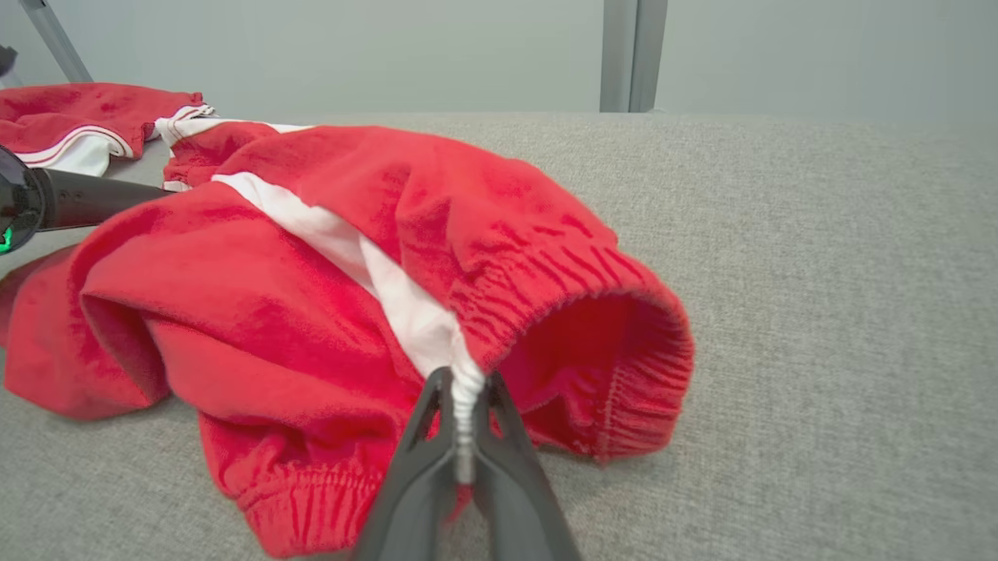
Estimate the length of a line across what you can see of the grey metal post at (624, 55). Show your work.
True span ~ 6.6 cm
Edge pixels: (602, 55), (660, 57)
Apparent span = sqrt((660 - 602)**2 + (57 - 55)**2) = 58 px
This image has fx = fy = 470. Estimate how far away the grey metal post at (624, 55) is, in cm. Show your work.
Distance from the camera = focal length * true span / apparent span = 470 * 6.6 / 58 = 53.5 cm
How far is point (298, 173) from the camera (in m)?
0.184
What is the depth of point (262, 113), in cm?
77.1
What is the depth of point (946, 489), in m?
0.108
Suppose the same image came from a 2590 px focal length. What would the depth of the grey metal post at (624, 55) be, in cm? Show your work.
Distance from the camera = focal length * true span / apparent span = 2590 * 6.6 / 58 = 294.7 cm
